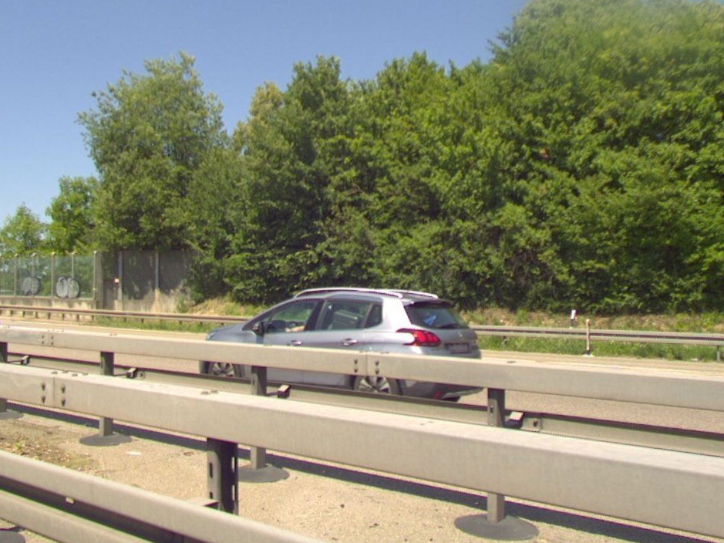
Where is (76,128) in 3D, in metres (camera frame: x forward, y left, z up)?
(40.45, 15.58, 7.63)

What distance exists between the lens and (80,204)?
45205mm

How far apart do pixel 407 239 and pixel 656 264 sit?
9.49 meters

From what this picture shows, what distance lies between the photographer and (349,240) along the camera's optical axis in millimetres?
32555

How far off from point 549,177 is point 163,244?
19944mm

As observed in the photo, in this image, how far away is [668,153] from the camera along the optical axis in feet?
93.3

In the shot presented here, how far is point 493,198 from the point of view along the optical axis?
30411mm

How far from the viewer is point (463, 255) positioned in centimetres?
3065

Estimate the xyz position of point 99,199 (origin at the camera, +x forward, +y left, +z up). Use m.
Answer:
(45.66, 16.15, 4.32)

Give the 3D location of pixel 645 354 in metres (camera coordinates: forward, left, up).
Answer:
(7.54, -2.60, -0.75)

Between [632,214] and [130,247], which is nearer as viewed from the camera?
[632,214]

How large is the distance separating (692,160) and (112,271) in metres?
27.8

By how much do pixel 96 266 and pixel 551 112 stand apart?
23.6 m

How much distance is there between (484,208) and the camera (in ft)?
102

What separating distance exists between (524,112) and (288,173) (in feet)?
31.8

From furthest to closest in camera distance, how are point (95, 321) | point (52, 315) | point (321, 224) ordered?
point (52, 315), point (95, 321), point (321, 224)

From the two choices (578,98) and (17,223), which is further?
(17,223)

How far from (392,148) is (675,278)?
12.3m

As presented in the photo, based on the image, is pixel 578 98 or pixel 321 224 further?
pixel 321 224

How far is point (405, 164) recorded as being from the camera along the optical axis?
32695 millimetres

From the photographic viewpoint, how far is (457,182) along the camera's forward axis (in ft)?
99.9

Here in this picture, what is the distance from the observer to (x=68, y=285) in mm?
40582

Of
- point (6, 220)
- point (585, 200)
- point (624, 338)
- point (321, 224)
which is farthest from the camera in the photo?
point (6, 220)
